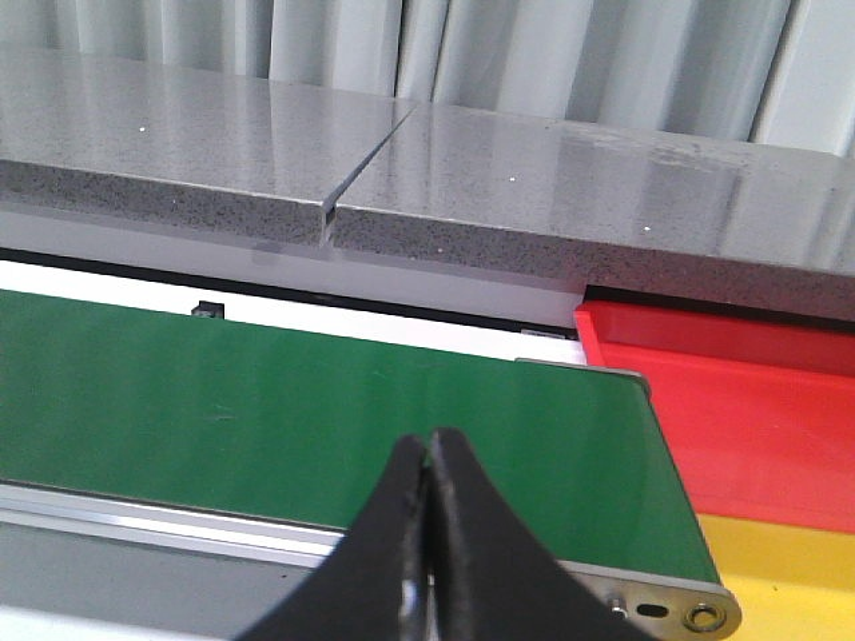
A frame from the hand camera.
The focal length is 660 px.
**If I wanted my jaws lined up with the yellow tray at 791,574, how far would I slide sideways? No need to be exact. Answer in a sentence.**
It comes to 19 centimeters to the right.

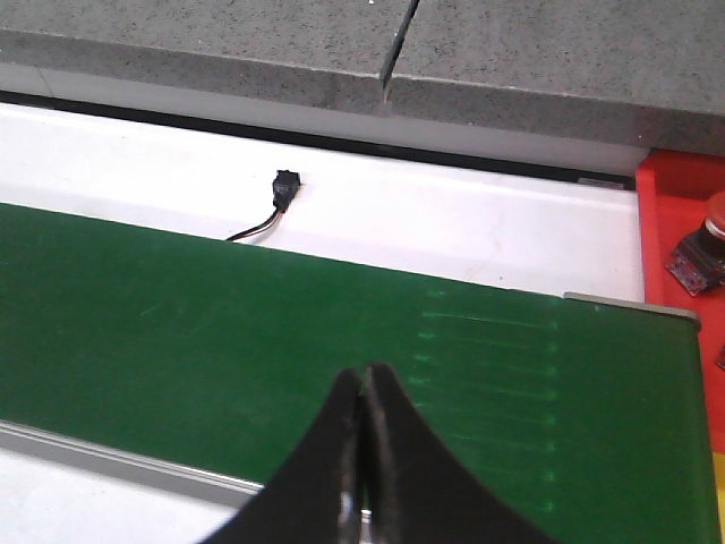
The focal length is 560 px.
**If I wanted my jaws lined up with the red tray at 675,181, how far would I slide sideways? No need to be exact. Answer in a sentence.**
It comes to 26 centimeters to the right.

